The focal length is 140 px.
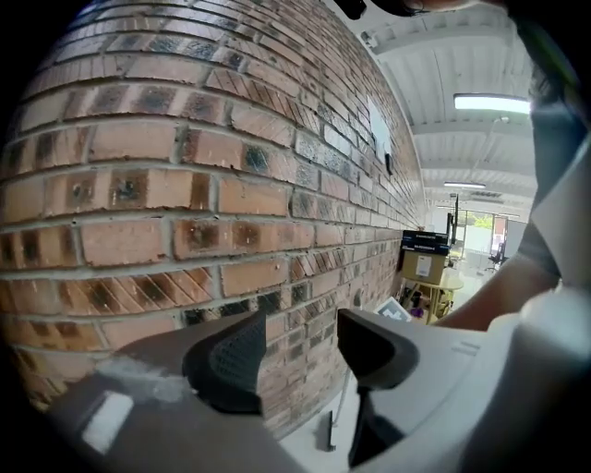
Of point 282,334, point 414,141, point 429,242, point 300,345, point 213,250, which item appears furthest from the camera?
point 414,141

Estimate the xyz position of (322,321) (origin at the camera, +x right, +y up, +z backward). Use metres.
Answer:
(0.063, -0.224, -0.354)

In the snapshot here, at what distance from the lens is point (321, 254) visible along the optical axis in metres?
0.311

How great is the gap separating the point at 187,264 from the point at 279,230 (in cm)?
14.2

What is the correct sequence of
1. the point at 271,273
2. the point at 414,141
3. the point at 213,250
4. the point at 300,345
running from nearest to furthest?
the point at 213,250
the point at 271,273
the point at 300,345
the point at 414,141

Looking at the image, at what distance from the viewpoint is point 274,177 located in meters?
0.208

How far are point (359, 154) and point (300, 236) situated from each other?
0.347 metres

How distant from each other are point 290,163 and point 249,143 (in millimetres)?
77

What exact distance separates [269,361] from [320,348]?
0.205 m

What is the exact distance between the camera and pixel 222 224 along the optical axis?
16.7cm

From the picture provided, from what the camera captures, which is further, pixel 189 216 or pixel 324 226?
pixel 324 226

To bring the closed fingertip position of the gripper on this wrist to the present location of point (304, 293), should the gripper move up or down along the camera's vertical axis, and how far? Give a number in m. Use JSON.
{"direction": "down", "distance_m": 0.061}

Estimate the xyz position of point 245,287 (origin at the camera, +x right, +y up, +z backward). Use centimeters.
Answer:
(-8.4, -7.2, -19.9)

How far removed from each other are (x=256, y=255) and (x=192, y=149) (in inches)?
6.62

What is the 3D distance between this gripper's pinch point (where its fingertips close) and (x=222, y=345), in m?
0.075

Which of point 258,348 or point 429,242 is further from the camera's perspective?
point 429,242

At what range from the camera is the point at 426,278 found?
83.7cm

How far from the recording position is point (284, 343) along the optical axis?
0.270 m

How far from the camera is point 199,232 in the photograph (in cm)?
14.9

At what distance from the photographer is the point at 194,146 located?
4.96 inches

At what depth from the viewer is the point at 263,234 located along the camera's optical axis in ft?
0.689

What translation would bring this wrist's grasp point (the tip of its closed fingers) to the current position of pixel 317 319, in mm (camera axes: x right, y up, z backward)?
(37, -153, -226)

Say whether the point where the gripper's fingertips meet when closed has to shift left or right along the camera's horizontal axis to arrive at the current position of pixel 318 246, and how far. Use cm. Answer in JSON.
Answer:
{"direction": "right", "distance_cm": 3.1}

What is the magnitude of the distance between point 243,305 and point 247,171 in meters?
0.202

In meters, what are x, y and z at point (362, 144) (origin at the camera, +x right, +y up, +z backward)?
(0.209, 0.323, -0.389)

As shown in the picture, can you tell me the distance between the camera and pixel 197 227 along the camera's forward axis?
14.7 cm
